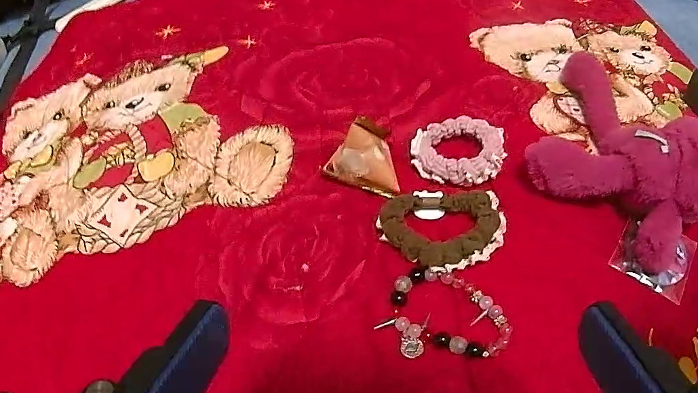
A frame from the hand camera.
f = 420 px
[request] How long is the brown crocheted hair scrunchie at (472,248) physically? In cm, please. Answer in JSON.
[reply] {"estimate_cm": 8.2}
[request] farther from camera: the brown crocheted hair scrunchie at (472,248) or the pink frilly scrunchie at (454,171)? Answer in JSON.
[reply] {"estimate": "pink frilly scrunchie"}
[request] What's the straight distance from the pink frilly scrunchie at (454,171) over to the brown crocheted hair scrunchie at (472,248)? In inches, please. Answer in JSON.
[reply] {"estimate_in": 2.7}
